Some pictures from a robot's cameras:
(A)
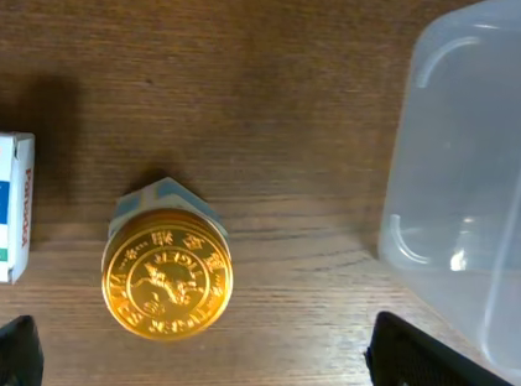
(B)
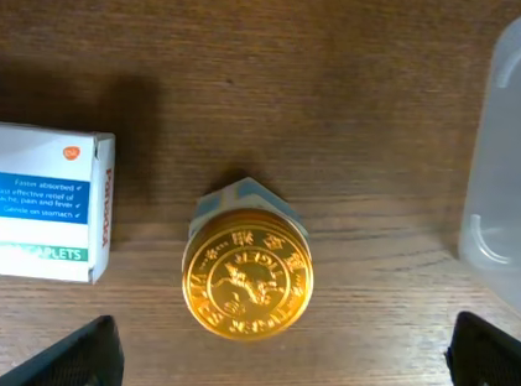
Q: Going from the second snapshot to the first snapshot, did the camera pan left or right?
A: right
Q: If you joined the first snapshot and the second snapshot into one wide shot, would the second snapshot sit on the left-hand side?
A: yes
